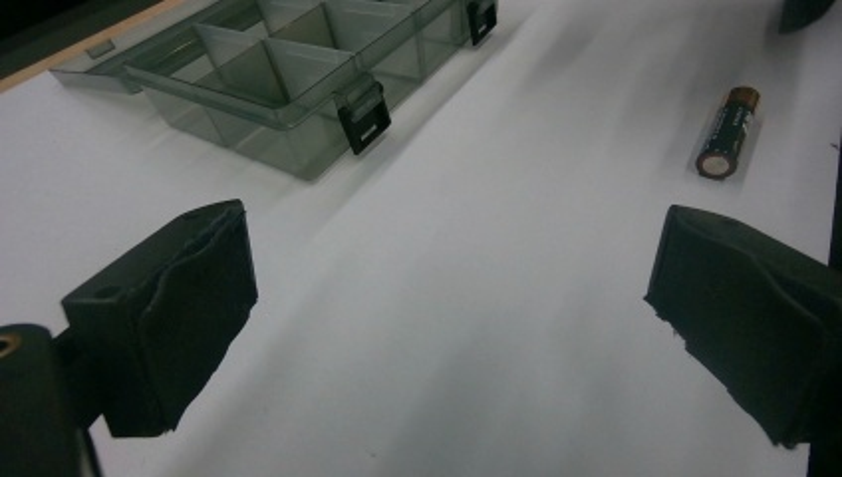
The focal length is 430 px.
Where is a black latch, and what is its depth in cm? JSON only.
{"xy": [360, 104], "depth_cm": 19.7}
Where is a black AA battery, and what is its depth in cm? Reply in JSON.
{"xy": [729, 132], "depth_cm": 17.3}
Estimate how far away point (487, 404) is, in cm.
12.9
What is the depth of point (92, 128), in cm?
27.4
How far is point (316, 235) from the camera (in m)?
0.185
